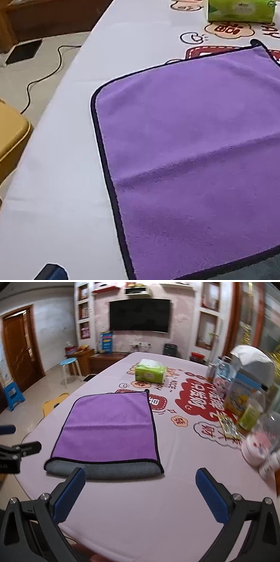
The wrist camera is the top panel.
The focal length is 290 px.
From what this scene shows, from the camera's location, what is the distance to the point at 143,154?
327 mm

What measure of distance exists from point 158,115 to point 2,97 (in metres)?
1.74

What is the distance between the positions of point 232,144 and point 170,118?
0.275 feet

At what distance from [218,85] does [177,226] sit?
216 mm

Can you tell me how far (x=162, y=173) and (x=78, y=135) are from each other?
0.13 meters

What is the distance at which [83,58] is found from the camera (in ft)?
1.62

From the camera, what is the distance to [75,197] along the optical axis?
30.8cm

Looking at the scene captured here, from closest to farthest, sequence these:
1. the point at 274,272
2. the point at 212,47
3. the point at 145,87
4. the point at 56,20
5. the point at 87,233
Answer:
the point at 274,272, the point at 87,233, the point at 145,87, the point at 212,47, the point at 56,20

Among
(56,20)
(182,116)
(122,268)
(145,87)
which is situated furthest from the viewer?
(56,20)

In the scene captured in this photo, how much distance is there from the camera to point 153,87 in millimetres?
403

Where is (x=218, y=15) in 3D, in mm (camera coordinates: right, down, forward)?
(141, -246, 516)

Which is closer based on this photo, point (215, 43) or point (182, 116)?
point (182, 116)

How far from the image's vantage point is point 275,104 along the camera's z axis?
35.4 cm

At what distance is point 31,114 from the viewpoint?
1.62 meters

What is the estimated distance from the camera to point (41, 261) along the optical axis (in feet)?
0.86

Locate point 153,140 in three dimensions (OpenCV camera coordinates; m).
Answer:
(0.016, 0.001, 0.338)

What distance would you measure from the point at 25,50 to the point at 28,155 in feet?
6.93

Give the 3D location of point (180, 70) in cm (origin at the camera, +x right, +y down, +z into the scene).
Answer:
(5.8, -10.4, 42.2)

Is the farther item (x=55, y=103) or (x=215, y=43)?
(x=215, y=43)

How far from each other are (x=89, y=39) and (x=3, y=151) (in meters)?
0.47

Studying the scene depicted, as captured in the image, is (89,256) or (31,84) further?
(31,84)

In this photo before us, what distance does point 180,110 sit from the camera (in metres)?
0.36

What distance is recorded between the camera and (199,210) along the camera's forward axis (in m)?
0.27
